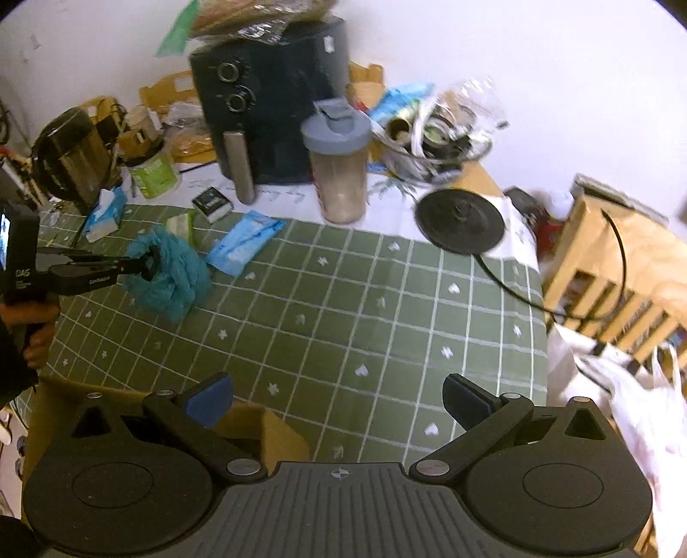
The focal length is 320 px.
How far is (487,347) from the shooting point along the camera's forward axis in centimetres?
37.5

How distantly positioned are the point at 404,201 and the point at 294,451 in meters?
0.426

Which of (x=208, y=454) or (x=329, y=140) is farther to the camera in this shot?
(x=329, y=140)

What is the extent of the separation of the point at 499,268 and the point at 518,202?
0.301 metres

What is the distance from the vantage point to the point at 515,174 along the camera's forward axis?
0.716 m

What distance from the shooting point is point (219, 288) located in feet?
1.480

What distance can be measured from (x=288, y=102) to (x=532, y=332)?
1.577 ft

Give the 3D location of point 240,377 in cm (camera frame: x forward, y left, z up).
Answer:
(37.7, 12.2, -9.8)

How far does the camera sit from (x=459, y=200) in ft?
1.626

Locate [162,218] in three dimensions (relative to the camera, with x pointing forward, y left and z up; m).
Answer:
(0.552, 0.349, 0.157)

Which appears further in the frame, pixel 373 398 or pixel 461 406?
pixel 373 398

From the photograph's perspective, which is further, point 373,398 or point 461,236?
point 461,236

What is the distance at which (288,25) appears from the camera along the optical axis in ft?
1.138

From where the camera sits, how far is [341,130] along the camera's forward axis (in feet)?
1.131

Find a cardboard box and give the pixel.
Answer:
(258, 429)

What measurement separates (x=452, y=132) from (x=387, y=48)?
0.340m

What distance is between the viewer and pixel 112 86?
78.8cm

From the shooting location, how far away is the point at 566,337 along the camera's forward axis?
17.97 inches
